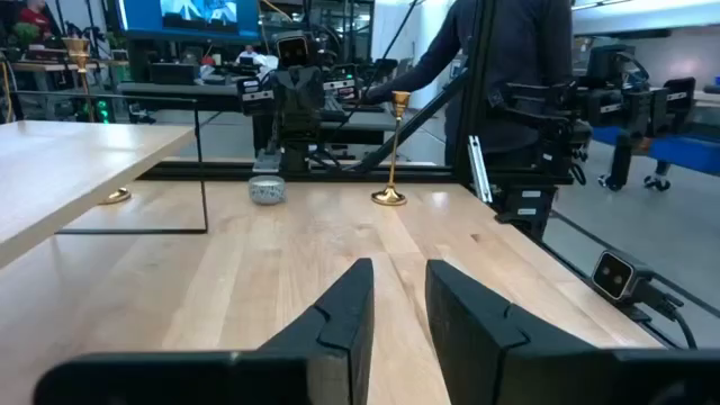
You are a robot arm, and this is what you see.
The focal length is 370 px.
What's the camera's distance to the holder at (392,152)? 28.5 in.
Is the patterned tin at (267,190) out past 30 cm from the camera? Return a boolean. True
